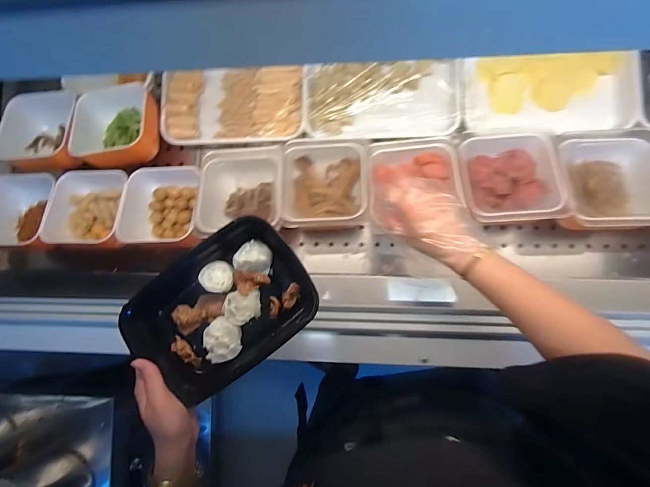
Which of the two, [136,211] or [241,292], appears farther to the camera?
[136,211]

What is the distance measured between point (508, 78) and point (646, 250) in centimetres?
41.0

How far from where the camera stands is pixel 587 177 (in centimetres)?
61.7

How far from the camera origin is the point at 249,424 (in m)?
1.543

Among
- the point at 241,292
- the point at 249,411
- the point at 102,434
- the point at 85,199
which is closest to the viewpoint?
the point at 241,292

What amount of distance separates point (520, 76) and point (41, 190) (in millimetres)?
1082

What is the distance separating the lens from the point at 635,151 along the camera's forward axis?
0.595 metres

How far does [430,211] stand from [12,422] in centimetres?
85.8

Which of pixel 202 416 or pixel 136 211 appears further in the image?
pixel 202 416

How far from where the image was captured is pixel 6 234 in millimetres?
789

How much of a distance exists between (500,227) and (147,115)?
0.712 m

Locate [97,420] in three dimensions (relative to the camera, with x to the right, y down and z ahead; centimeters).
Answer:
(-42.2, 32.8, 66.6)

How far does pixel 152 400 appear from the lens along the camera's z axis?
14.66 inches

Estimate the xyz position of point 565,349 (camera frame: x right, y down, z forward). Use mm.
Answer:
(233, 103, 348)

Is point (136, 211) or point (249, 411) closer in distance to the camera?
point (136, 211)

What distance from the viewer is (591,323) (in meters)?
0.340

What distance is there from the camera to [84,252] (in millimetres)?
945

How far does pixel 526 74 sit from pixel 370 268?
1.561ft

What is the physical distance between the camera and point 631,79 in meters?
0.645

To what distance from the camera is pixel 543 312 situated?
364 mm

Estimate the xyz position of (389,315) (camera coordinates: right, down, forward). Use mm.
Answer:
(99, 110, 550)

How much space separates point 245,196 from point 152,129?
0.862 ft

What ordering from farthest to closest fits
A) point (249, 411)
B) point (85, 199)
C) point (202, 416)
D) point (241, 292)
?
1. point (249, 411)
2. point (202, 416)
3. point (85, 199)
4. point (241, 292)
